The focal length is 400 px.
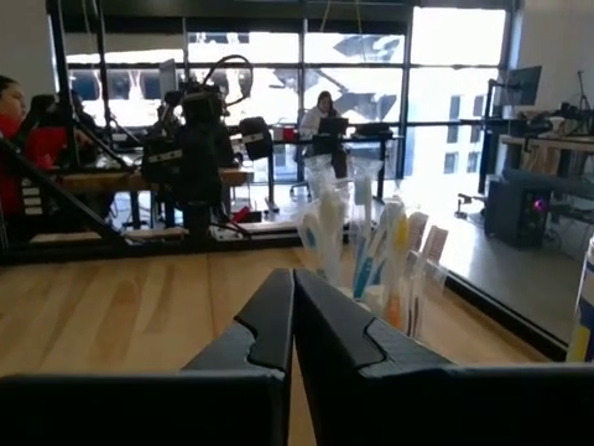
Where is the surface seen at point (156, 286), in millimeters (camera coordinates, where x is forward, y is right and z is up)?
(599, -215, -97)

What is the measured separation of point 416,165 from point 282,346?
5.100 m

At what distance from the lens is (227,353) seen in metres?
0.061

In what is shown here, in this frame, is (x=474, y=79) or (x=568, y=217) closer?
(x=568, y=217)

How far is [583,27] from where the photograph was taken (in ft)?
12.374

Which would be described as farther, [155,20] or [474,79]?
[474,79]

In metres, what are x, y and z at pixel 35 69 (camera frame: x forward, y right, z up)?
(3.152, -2.189, 1.281)

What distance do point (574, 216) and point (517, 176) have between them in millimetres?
478

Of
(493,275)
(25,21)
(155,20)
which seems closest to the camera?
(493,275)

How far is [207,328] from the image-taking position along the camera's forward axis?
489mm

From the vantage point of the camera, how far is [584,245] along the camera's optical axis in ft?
9.778

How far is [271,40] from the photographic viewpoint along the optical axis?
4.286 metres

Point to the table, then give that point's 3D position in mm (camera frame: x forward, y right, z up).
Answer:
(103, 328), at (478, -239, -131)

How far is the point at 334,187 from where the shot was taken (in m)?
0.366

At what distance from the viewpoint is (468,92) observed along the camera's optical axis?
4810 mm

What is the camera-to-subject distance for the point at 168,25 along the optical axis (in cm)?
390.6

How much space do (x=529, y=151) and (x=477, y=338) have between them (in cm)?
362.3

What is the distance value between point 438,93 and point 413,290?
16.195 ft
